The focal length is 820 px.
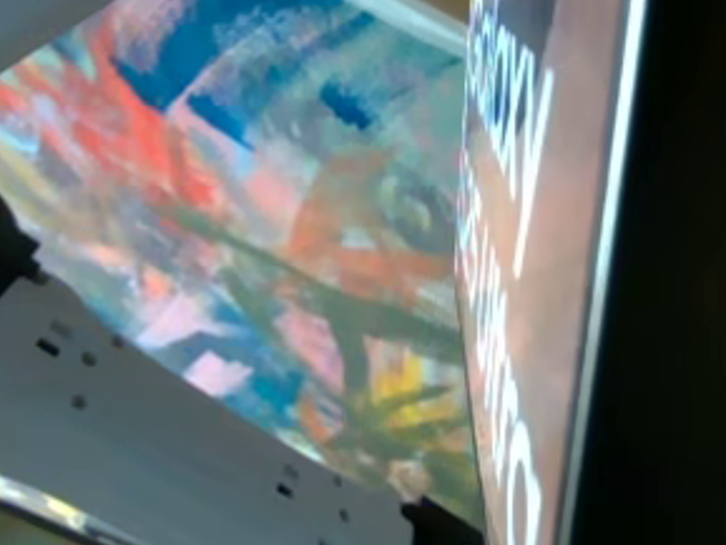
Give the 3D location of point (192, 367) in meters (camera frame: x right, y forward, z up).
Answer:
(-0.271, 1.390, -0.159)

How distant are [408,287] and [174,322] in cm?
40.6

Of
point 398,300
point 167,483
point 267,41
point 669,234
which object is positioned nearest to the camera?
point 669,234

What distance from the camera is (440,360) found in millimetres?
1209

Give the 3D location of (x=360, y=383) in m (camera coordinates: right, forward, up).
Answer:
(0.001, 1.305, -0.176)

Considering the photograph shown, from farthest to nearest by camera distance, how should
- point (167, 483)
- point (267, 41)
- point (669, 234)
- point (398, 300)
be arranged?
point (398, 300) → point (267, 41) → point (167, 483) → point (669, 234)

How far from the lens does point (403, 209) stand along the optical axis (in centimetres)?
100.2

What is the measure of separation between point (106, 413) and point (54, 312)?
0.04 metres

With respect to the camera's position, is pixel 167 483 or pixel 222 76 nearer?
pixel 167 483

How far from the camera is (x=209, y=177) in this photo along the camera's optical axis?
105.9cm

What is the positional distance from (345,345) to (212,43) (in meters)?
0.50

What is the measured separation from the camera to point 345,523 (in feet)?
1.13

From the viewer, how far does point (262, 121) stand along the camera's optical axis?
0.97 meters

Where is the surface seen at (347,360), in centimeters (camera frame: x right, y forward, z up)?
(-1.8, 127.2, -13.7)

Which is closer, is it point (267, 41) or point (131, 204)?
point (267, 41)

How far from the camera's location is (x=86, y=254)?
124.6 cm

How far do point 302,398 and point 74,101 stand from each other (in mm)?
587

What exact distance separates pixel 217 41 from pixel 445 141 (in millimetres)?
262

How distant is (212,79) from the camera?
3.101 feet

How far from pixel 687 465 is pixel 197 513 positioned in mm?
292

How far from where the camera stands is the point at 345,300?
1164 millimetres

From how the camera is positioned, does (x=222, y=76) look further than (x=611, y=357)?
Yes

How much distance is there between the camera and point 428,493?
1514mm
